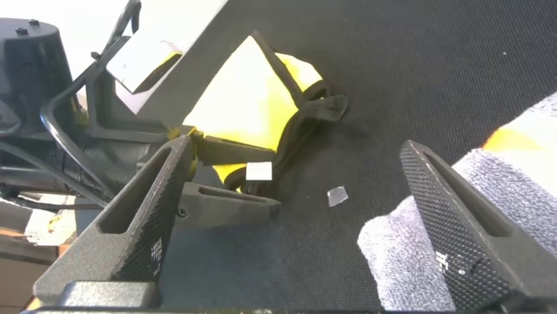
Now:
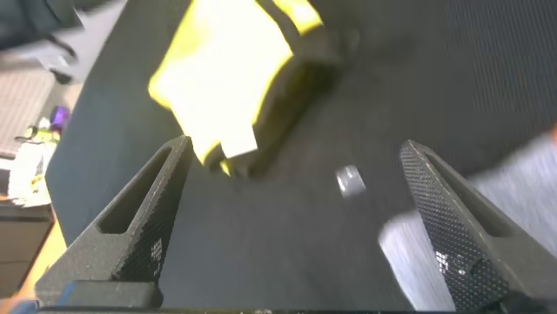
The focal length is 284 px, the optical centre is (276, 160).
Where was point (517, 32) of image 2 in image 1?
[462, 87]
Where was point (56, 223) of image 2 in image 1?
hidden
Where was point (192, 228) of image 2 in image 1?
[200, 238]
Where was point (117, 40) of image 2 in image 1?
[163, 92]
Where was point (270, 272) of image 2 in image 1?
[263, 273]
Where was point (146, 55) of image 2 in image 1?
[185, 103]
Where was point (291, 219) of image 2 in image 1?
[286, 227]
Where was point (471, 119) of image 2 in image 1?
[431, 146]
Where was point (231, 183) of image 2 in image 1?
[240, 199]
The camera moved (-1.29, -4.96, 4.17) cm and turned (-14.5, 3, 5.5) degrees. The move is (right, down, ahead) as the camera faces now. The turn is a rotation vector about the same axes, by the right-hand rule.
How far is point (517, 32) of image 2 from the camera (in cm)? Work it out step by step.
In image 1: (462, 87)
Lens distortion: small
Corrected for the turn = (462, 87) rotated by (14.5, -3, -5.5) degrees = (449, -12)
Shift in x = 449 - 517 = -68 px
Pixels from centre = 449 - 276 = 173 px
Depth = (focal length * move right - pixels from centre * move ahead) / shift = (284 * (-1.29) - 173 * 4.17) / (-68) = (-366.36 - 721.41) / (-68) = -1087.77 / (-68) = 16.0 cm
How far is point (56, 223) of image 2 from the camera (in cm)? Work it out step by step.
In image 1: hidden, so can't triangulate
Depth: about 197.9 cm
